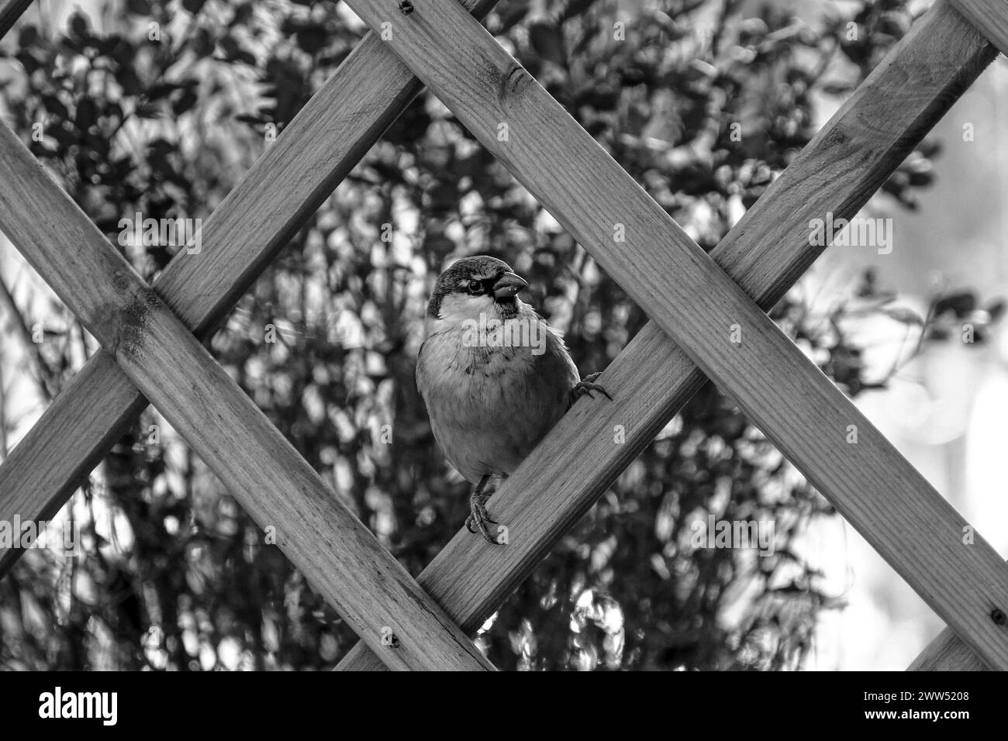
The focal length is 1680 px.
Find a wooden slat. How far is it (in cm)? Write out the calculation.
Position in the image: (947, 656)
Edges: (913, 660), (978, 656)
Apparent size = sqrt((978 - 913)**2 + (660 - 656)**2) = 65 px
Physical size ~ 2.1 cm
Distance = focal length * physical size / apparent size = 1680 * 2.1 / 65 = 54.3 cm
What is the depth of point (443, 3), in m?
0.563
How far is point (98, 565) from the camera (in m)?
0.805
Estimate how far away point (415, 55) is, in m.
0.563
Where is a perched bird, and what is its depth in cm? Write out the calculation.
Position in the image: (491, 374)
Edges: (483, 255), (495, 542)
Apparent size = sqrt((495 - 483)**2 + (542 - 255)**2) = 287 px
Physical size ~ 11.8 cm
Distance = focal length * physical size / apparent size = 1680 * 11.8 / 287 = 69.1 cm
